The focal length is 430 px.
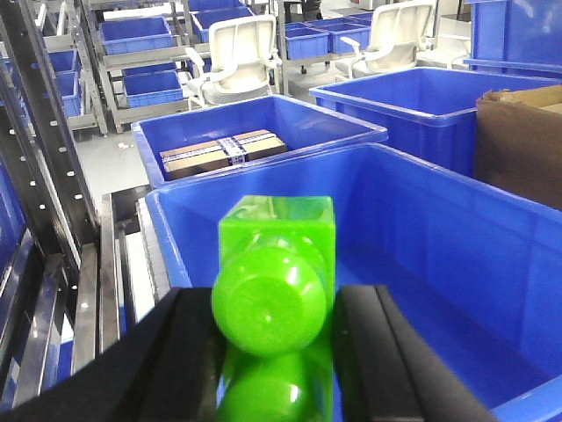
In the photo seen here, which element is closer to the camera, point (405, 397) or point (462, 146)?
point (405, 397)

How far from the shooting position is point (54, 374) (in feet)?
1.768

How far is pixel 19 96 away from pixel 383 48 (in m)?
2.400

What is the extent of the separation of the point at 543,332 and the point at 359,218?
0.947 feet

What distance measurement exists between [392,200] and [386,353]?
1.730 feet

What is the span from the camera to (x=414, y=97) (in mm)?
1184

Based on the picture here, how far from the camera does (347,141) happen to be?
639mm

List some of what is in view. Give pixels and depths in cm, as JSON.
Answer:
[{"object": "bright green block", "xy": [274, 264], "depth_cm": 9.4}, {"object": "large blue bin", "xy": [456, 238], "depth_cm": 48.9}]

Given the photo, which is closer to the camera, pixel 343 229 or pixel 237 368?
pixel 237 368

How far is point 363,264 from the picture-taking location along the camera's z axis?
0.606 metres

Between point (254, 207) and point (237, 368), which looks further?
point (254, 207)

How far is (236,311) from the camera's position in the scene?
0.303ft

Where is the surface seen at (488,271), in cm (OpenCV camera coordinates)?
(22.5, 8.3, 45.5)

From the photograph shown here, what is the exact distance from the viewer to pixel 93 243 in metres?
0.818

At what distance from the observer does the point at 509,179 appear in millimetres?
666

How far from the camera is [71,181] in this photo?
0.781m

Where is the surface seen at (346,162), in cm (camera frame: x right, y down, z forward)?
(10.8, -4.0, 61.9)

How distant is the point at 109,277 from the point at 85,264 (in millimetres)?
80
